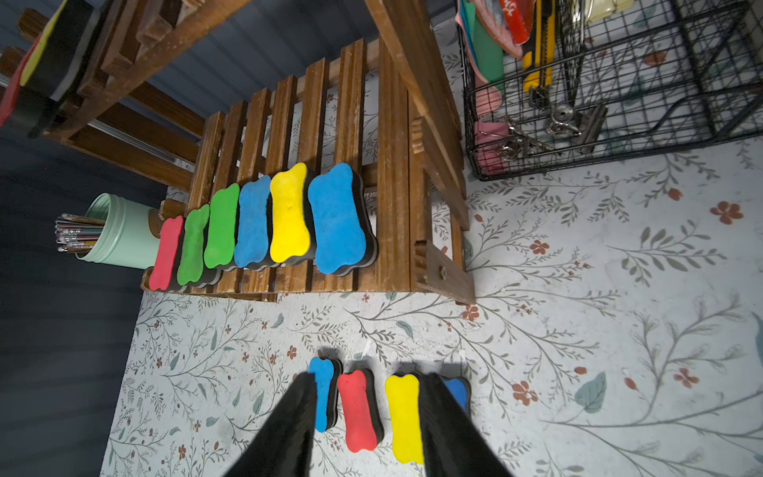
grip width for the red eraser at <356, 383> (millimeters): 38
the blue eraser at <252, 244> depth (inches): 8.5
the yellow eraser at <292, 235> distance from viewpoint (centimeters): 19.7
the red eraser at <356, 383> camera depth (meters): 0.300
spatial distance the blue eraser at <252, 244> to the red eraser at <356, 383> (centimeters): 18.7
